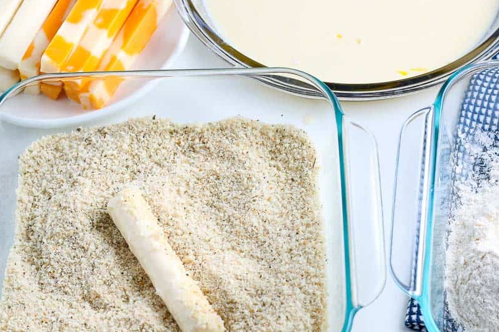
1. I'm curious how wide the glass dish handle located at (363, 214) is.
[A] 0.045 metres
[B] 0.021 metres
B
